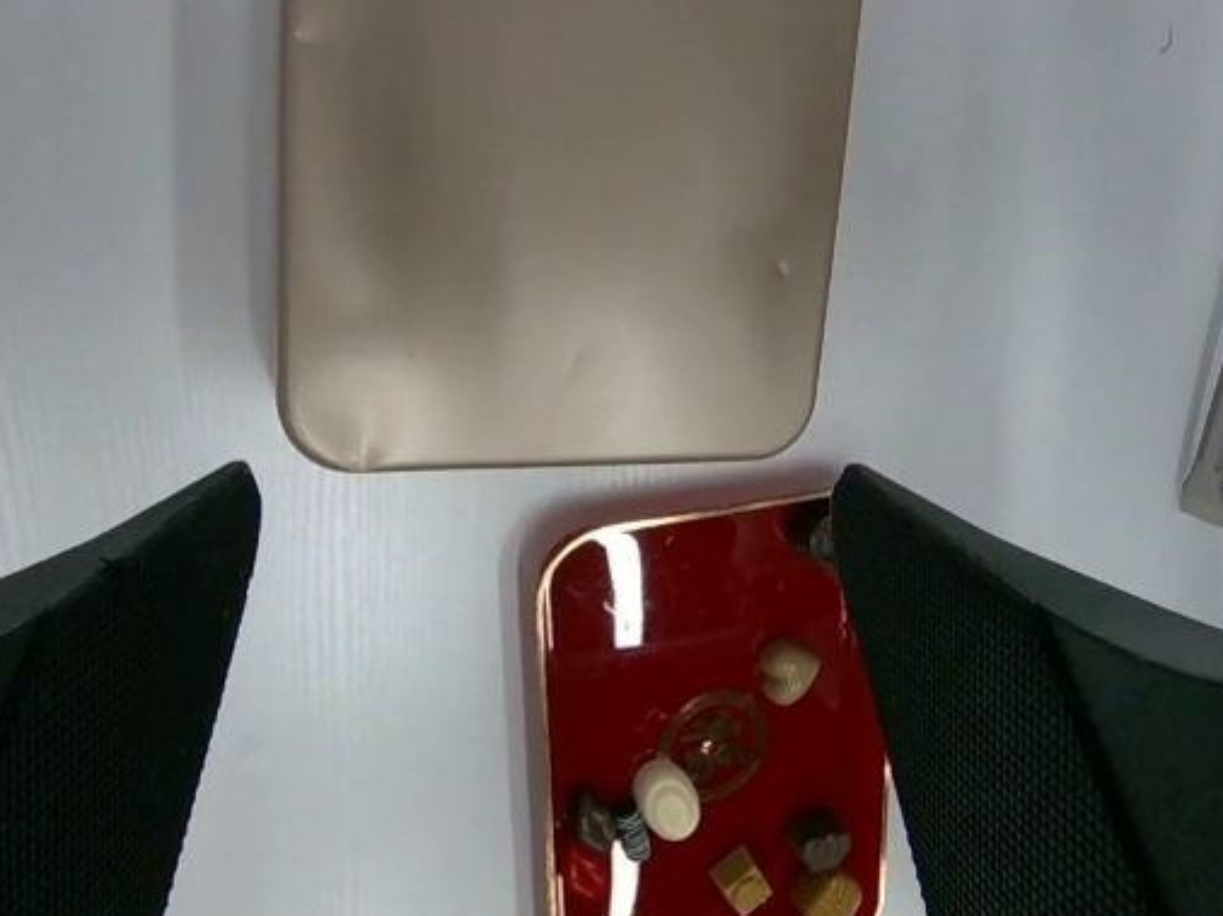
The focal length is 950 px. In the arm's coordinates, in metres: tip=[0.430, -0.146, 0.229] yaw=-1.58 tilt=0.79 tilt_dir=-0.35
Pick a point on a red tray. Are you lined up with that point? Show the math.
Red tray: at (656, 610)
Spot straight below the gripper: (393, 368)
Offset right in the image ≈ 0.119 m
Offset up in the image ≈ -0.119 m
Image right, in the arm's axes = (cos(yaw), sin(yaw)) = (cos(-1.58), sin(-1.58)) = (-0.009, -1.000)
Image up, in the arm's axes = (-sin(yaw), cos(yaw)) = (1.000, -0.009)
Move = offset right × image right + offset up × image up = 0.119 × (-0.009, -1.000) + (-0.119) × (1.000, -0.009) = (-0.120, -0.118) m
Goal = tip + move = (0.430, -0.146) + (-0.120, -0.118) = (0.310, -0.264) m
Distance to move = √((-0.120)² + (-0.118)²) = 0.168 m
Lined up (within 0.02 m)? 0.168 ≥ 0.02, so no
